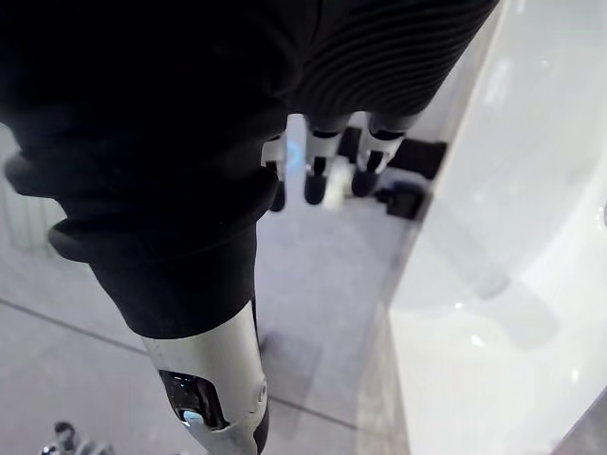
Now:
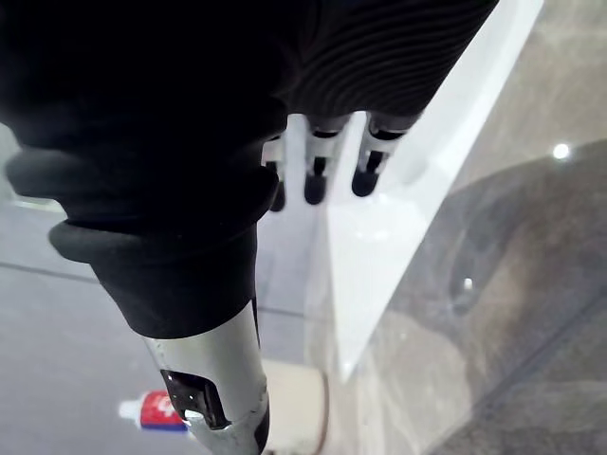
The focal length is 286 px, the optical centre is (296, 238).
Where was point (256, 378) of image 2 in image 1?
on the gripper
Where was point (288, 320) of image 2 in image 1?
[331, 429]
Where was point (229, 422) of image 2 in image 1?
on the gripper
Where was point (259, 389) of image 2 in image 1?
on the gripper
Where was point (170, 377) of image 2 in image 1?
on the gripper
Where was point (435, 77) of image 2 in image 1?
on the gripper
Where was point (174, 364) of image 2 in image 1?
on the gripper
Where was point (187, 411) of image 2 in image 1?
on the gripper
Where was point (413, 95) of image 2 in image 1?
on the gripper
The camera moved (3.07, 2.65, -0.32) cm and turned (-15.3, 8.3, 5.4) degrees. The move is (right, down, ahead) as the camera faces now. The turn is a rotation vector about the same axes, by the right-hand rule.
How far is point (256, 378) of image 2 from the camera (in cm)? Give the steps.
Match in image 1: it moves with the camera, so can't triangulate
Depth by eye ≈ 8.1 cm
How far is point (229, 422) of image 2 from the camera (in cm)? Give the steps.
Match in image 1: it moves with the camera, so can't triangulate
Depth by eye ≈ 8.1 cm
